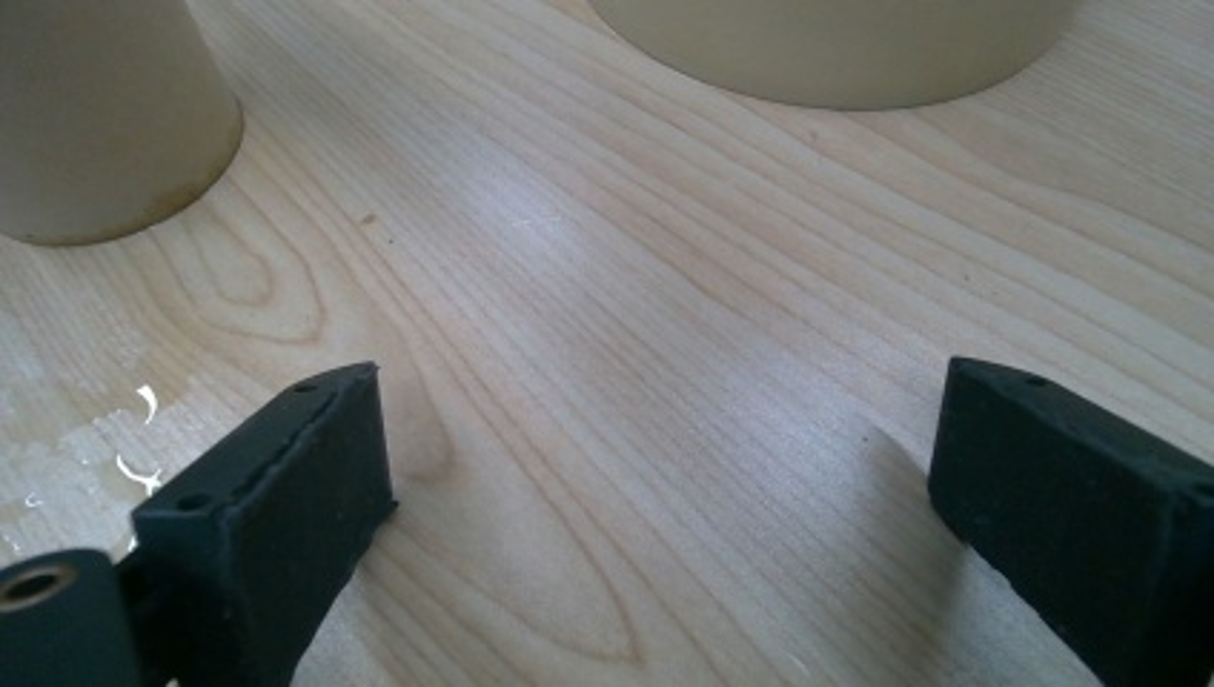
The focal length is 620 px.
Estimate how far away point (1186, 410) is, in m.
0.104
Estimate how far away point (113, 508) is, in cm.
9.6
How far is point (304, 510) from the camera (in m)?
0.066
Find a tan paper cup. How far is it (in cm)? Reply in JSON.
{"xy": [823, 52], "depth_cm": 12.7}
